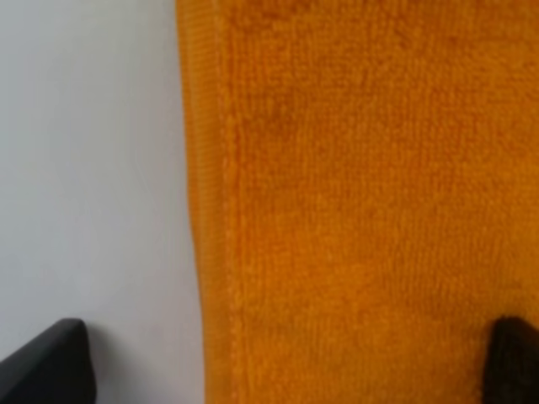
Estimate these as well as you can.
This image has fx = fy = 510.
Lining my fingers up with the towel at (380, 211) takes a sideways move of 1.9cm right.
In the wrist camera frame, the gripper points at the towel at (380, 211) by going up.
